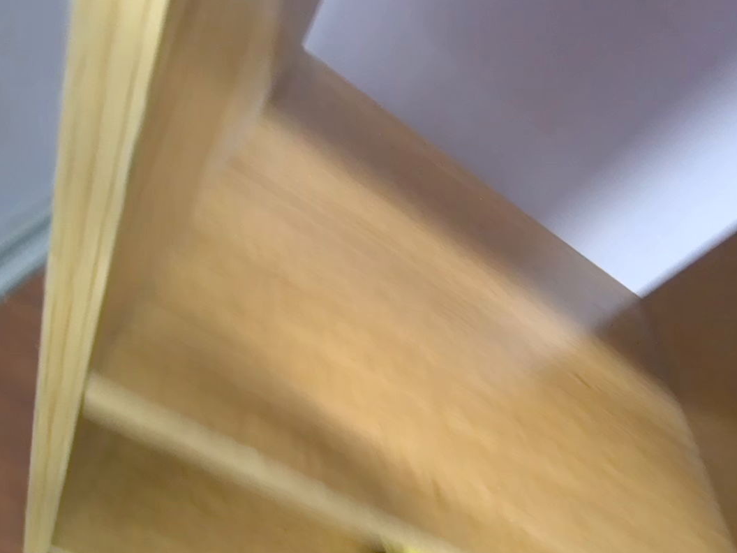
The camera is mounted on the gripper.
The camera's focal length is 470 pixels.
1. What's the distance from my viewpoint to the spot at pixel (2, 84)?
About 287 millimeters.
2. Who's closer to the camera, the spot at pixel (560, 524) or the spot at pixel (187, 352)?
The spot at pixel (187, 352).
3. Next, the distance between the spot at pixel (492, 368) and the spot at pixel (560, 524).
About 66 millimeters.
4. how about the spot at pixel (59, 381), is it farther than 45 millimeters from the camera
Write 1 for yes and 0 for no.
1
